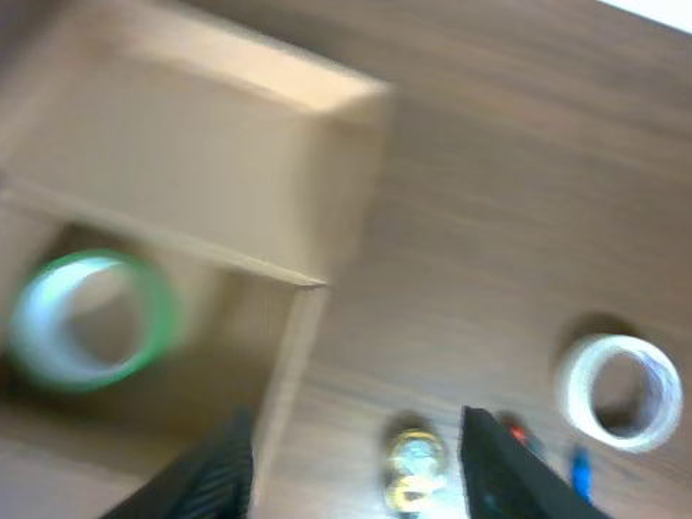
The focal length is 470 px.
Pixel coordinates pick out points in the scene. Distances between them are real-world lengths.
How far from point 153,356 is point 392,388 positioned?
7.42 inches

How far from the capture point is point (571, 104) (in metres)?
0.420

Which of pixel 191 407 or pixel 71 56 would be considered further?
pixel 191 407

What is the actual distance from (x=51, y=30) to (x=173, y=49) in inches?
5.34

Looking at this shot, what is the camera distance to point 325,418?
14.66 inches

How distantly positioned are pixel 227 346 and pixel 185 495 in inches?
12.50

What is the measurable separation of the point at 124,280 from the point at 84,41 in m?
0.168

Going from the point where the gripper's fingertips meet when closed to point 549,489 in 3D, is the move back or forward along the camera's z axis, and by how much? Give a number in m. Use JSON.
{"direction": "back", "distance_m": 0.034}

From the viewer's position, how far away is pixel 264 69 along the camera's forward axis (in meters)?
0.318

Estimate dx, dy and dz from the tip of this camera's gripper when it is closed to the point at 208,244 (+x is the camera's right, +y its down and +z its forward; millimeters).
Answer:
(-83, -43, 181)

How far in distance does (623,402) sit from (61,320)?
0.468 m

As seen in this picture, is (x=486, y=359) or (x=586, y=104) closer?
(x=486, y=359)

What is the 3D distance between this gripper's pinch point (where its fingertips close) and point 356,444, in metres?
0.301

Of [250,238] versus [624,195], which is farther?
[624,195]

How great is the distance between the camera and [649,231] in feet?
1.374

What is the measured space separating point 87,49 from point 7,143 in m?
0.080

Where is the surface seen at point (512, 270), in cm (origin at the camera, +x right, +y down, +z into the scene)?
(14.4, 0.9, 40.0)

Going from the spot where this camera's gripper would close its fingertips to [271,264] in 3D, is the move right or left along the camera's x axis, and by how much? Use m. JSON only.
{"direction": "left", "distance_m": 0.046}

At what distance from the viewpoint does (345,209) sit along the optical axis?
1.004 ft

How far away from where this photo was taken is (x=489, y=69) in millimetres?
413

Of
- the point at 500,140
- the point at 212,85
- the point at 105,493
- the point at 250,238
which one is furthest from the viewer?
the point at 500,140

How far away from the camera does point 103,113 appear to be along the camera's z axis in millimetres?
296

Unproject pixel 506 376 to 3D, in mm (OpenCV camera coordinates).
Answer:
(136, 99, 392)

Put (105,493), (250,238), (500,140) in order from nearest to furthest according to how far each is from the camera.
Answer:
(250,238)
(105,493)
(500,140)

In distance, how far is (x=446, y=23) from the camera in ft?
1.352

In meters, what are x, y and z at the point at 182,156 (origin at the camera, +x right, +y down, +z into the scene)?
(-0.103, -0.065, 0.296)

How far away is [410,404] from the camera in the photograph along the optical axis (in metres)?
0.381
